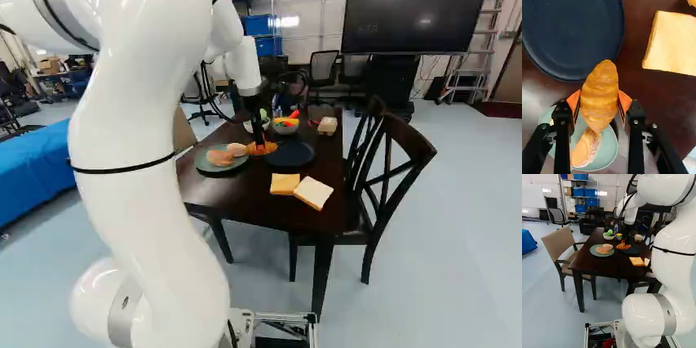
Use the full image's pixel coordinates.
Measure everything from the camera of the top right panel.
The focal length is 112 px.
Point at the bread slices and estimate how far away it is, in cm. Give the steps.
Location: (679, 42)
Edges: (674, 72), (685, 14)
Apparent size = sqrt((685 - 674)^2 + (72 - 14)^2) = 59 px
Physical size ≈ 10.8 cm
Distance = focal length * physical size / apparent size = 112 * 10.8 / 59 = 20.5 cm
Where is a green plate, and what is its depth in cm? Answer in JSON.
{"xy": [609, 149], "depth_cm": 34.0}
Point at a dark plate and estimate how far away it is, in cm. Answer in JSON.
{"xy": [570, 19], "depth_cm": 25.4}
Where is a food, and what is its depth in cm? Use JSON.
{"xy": [584, 149], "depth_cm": 29.2}
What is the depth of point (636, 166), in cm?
8.4
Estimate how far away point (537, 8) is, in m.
0.259
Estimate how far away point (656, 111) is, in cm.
28.3
